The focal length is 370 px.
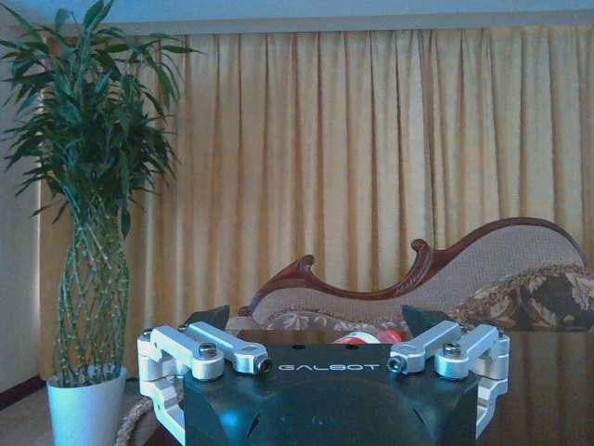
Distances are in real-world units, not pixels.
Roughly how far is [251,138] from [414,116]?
1.057 m

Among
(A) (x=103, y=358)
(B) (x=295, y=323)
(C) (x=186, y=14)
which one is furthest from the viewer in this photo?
(C) (x=186, y=14)

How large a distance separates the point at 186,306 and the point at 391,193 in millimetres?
1494

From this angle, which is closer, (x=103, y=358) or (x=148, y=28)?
(x=103, y=358)

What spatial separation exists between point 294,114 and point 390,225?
943 mm

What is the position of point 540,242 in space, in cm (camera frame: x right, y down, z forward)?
(115.8, 7.1, 173.1)

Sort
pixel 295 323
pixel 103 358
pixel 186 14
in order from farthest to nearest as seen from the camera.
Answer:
pixel 186 14, pixel 103 358, pixel 295 323

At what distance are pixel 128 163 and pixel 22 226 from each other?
1135 mm

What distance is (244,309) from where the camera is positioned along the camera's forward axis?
1.783m

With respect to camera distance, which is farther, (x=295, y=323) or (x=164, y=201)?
(x=164, y=201)

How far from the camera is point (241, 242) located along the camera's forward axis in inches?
93.11

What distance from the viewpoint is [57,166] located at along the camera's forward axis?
1.631m

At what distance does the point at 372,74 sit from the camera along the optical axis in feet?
7.740

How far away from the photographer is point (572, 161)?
90.87 inches

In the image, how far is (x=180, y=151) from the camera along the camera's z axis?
2384 mm

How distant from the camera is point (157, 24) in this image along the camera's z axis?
7.453 feet

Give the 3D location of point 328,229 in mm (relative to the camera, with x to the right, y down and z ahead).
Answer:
(188, 6, 2338)

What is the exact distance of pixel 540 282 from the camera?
1.498 meters

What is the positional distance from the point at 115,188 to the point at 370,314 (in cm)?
134.3

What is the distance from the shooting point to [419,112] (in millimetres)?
2308

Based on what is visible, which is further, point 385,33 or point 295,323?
point 385,33

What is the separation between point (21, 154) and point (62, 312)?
72.7 cm

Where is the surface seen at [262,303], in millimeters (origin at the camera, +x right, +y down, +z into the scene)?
(-178, 366, 1776)
